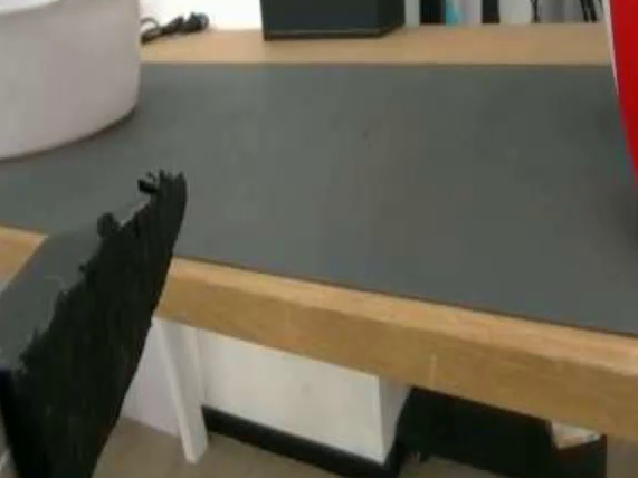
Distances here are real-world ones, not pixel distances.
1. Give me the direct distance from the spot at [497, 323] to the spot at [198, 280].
15.7 cm.
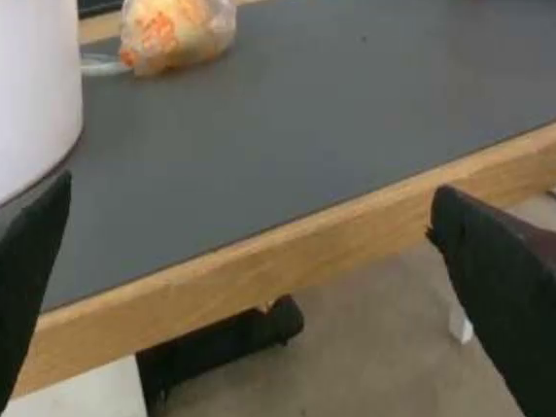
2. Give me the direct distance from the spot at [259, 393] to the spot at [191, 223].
102.6 cm.
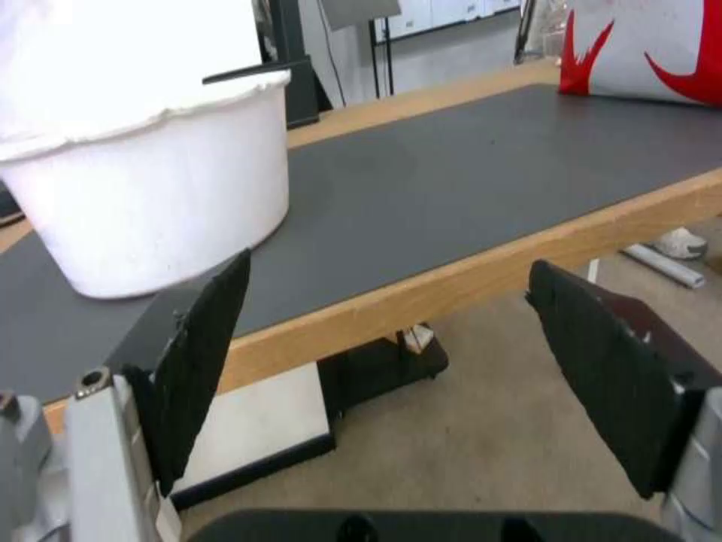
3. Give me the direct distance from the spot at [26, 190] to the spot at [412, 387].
118.1 cm.
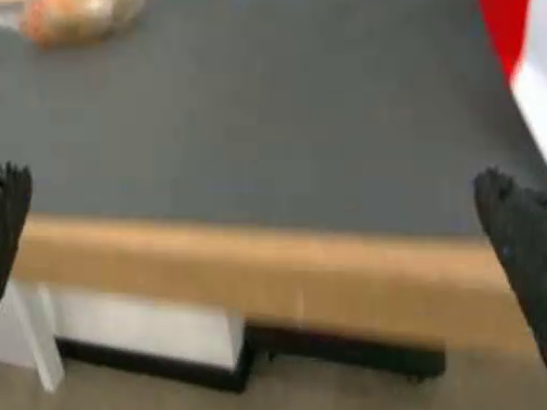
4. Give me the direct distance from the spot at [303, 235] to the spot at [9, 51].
40.7 cm.
